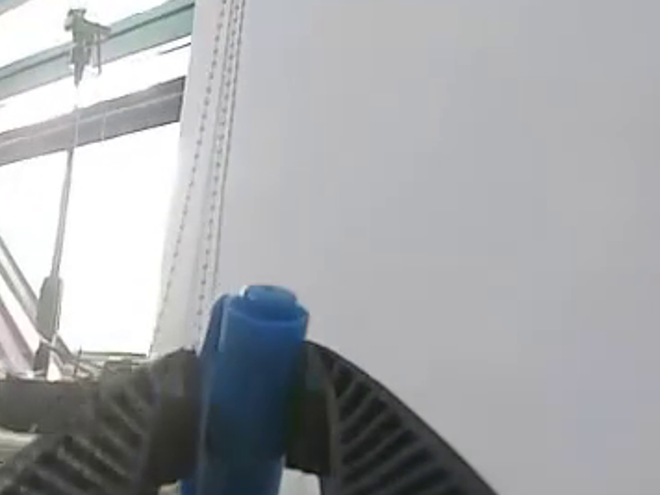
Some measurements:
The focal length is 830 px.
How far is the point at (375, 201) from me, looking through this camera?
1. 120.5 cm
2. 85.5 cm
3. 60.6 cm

3

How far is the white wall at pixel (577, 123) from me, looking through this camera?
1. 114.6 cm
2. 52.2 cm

2

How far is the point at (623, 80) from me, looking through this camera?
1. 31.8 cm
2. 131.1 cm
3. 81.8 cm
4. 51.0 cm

4

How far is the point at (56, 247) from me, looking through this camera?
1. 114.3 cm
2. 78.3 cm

1

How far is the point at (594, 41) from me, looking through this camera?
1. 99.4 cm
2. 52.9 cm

2

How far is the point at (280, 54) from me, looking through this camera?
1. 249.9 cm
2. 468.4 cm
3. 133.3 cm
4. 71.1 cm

4

